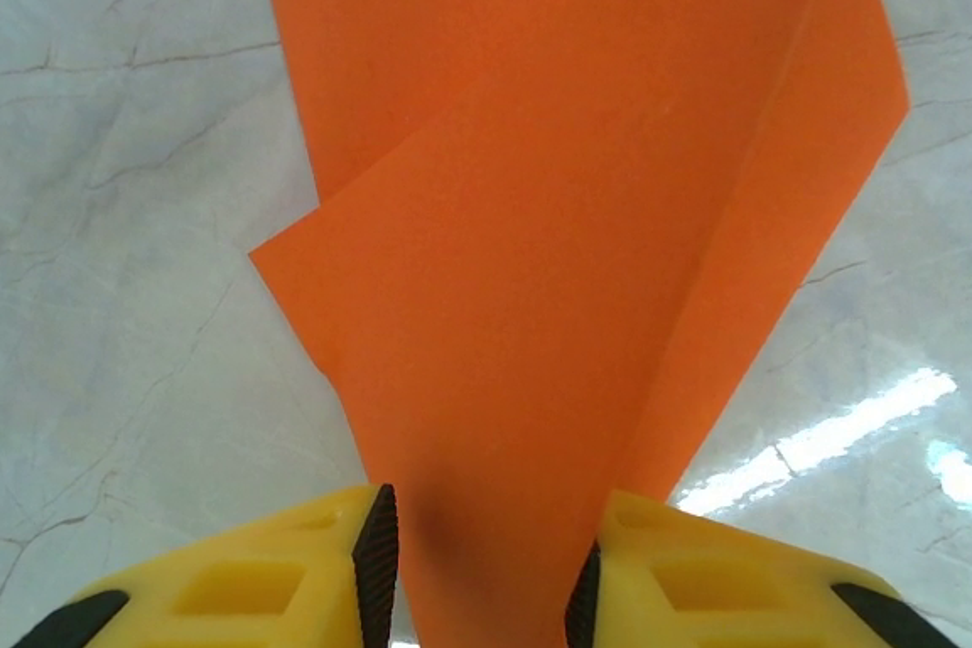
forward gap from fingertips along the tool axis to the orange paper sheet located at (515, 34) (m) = 0.043
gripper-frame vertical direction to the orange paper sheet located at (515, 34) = up
